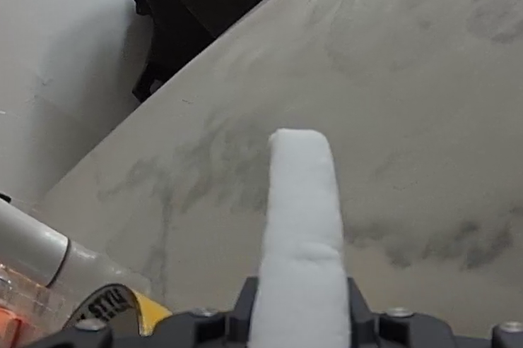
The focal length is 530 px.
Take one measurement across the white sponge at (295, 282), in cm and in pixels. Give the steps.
Physical span ≈ 1.7 cm
Endpoints: (258, 281), (346, 284)
Apparent span = √((346 - 258)² + (284 - 281)²) = 88 px
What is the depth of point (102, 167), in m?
0.619
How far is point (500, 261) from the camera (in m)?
0.158
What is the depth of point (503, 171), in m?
0.176
